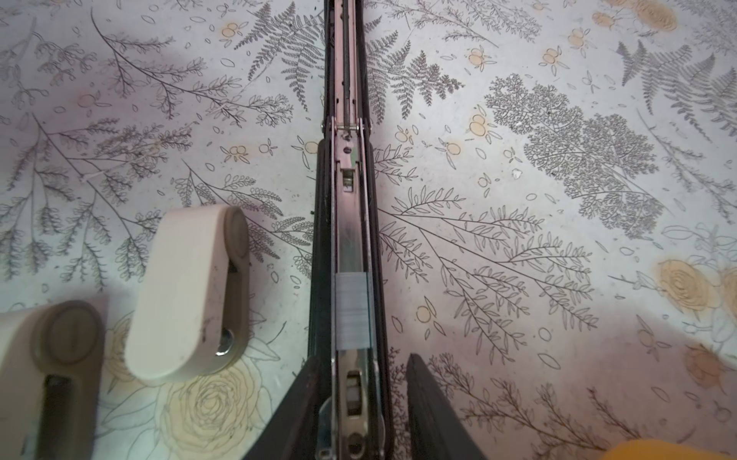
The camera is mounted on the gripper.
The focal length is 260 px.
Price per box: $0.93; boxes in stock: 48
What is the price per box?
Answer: $0.93
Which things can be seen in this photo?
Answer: An opened stapler, staples, two pale objects, gripper tips, a patterned surface
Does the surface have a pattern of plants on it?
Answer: Yes, leaves and flowers
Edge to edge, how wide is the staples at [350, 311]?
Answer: 12 mm.
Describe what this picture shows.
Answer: An opened stapler with a strip of staples lies on a floral-patterned surface, with two pale rounded objects to its left and dark gripper tips at the bottom edge.
